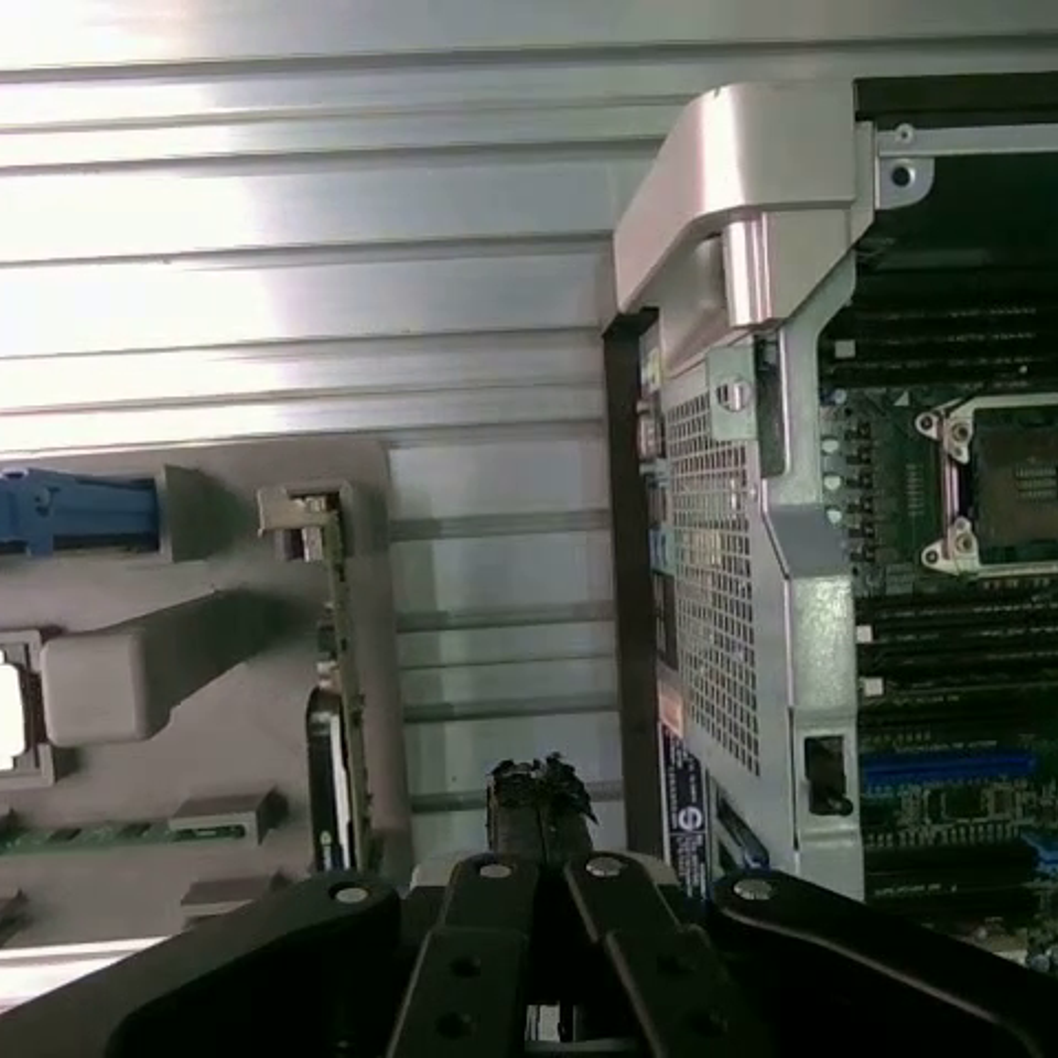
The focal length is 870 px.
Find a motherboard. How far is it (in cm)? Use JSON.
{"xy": [1015, 413], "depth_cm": 35.8}
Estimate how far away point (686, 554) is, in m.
0.302
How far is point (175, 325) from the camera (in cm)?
36.7
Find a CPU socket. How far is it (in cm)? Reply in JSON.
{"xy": [1039, 483], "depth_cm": 35.9}
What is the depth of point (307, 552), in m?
0.290
